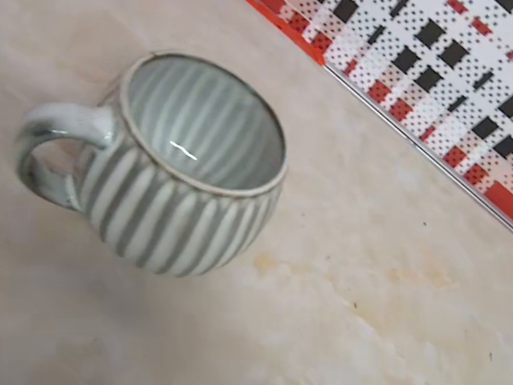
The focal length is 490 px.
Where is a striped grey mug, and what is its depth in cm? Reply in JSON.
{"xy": [176, 175], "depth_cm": 20.2}
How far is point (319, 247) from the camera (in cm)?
34.0
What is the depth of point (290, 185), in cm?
35.8
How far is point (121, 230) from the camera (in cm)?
22.3
